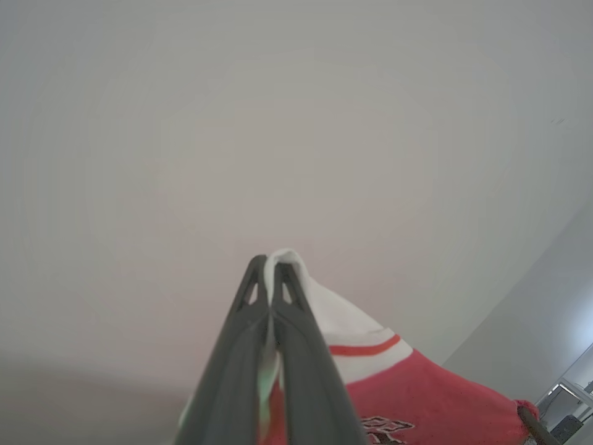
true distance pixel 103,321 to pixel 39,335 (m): 0.063
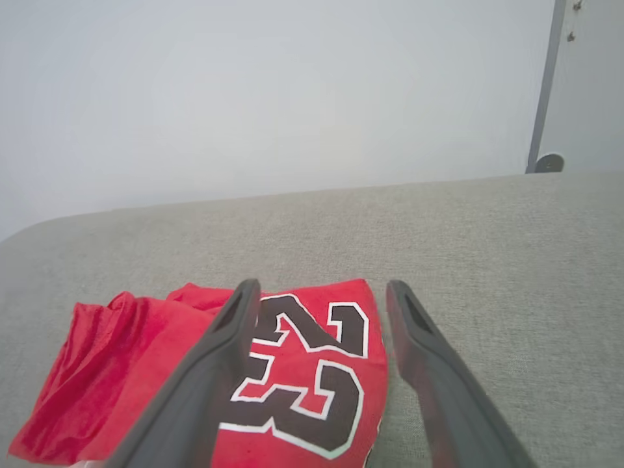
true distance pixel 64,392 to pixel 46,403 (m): 0.010
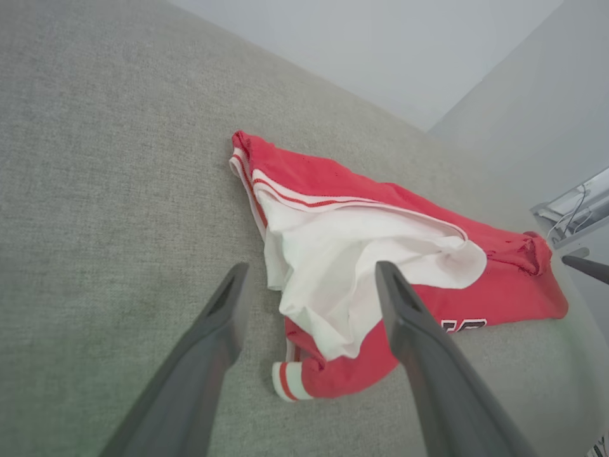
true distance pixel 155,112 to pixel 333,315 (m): 0.167
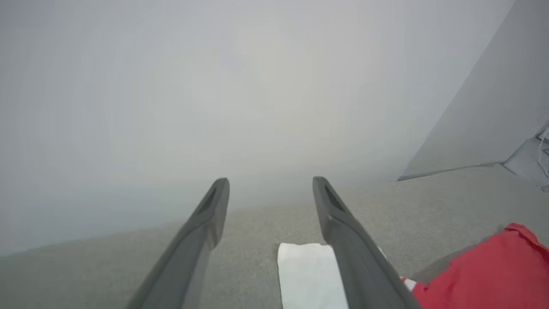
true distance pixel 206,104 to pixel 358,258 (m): 0.344
